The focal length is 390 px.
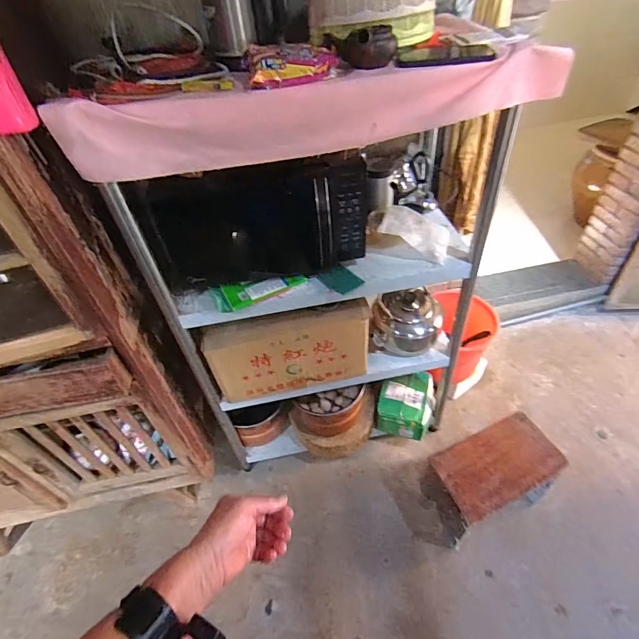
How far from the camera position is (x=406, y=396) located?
1.439 metres

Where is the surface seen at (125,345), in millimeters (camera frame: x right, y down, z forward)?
(-422, 58, 851)

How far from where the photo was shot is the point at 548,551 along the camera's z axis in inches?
49.50

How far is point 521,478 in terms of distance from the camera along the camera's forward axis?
112.2 centimetres

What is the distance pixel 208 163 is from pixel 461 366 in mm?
1204

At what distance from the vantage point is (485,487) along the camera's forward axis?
3.723 feet

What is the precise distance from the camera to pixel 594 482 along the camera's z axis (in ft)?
4.464

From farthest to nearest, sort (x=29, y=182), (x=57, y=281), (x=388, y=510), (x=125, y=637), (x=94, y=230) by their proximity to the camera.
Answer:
(x=388, y=510), (x=94, y=230), (x=57, y=281), (x=29, y=182), (x=125, y=637)

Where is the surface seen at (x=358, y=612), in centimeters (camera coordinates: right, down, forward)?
(11.8, 89.2, 118.7)

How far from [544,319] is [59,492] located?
2169 mm

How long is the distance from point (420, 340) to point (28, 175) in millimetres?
1053

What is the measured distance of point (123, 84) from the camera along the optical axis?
0.644m

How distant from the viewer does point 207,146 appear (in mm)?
632

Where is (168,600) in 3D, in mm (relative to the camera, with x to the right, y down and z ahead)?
(-141, 264, 369)

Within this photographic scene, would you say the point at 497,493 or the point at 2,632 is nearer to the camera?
the point at 497,493

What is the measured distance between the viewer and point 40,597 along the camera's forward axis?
130.8 cm

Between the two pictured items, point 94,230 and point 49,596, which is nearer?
point 94,230

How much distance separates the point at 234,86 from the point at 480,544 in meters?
1.444

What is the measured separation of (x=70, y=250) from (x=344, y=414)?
927 millimetres

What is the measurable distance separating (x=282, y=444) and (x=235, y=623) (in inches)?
21.36

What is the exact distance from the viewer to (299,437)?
4.844 feet

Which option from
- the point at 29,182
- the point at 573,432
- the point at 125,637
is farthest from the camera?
the point at 573,432

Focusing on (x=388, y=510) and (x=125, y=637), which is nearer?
(x=125, y=637)
